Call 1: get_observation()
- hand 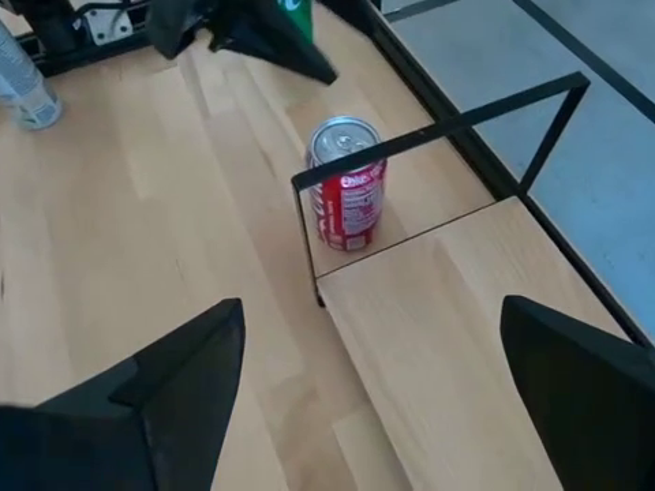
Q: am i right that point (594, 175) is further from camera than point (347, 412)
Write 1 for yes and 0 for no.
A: 1
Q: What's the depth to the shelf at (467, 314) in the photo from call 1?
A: 346 mm
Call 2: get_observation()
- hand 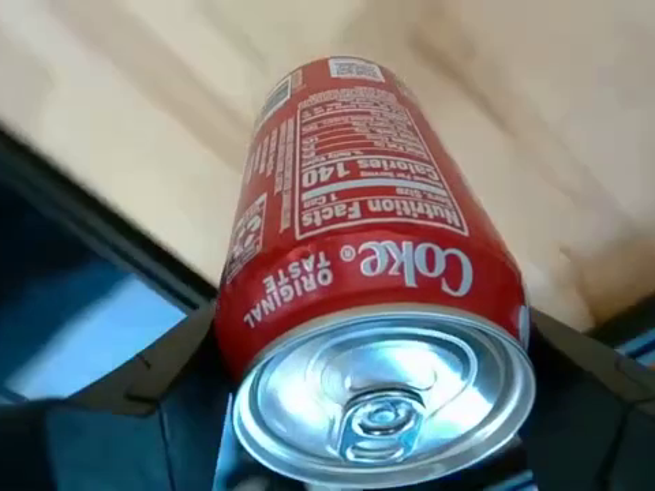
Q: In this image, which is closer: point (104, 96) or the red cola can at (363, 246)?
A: the red cola can at (363, 246)
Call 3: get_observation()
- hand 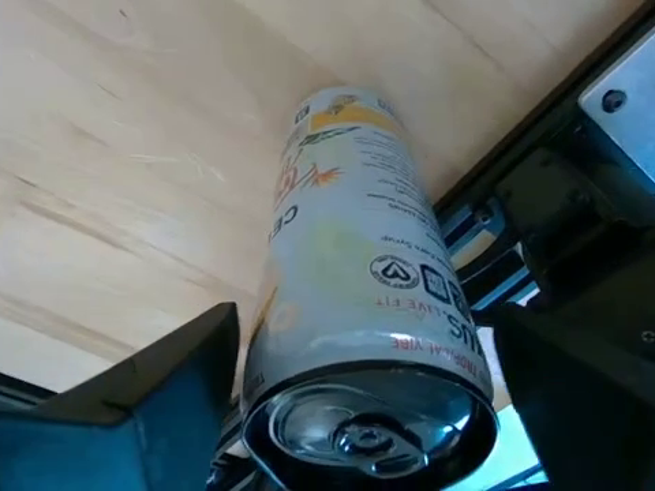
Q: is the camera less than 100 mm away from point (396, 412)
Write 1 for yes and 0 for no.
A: 1
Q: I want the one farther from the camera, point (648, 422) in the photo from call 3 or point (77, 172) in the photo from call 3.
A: point (77, 172) in the photo from call 3
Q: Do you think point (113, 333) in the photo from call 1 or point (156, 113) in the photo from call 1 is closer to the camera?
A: point (113, 333) in the photo from call 1
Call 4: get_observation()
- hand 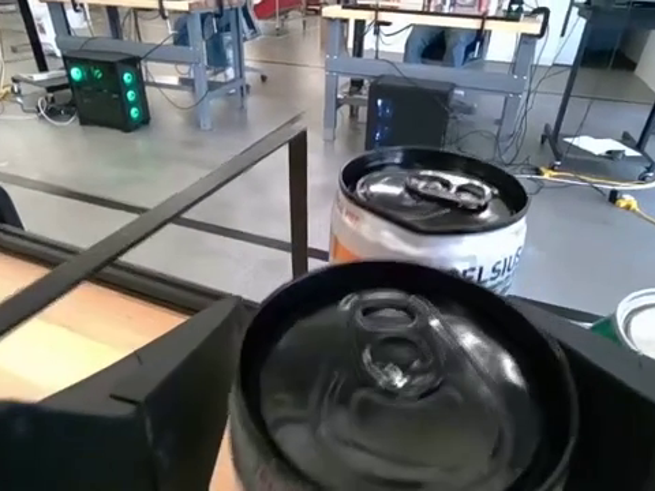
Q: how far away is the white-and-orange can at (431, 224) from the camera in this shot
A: 116 mm
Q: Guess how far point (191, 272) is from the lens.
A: 1734 mm
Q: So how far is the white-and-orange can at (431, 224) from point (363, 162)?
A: 37 mm
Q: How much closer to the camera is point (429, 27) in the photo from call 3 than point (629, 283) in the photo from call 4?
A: 1617 mm
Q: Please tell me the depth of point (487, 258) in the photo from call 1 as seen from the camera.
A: 367 mm
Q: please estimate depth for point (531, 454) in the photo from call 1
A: 296 mm
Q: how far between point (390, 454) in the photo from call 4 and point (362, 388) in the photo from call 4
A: 12 mm
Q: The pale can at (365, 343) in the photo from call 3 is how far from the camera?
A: 82 mm
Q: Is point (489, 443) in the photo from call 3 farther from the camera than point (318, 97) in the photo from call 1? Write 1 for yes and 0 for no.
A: 0
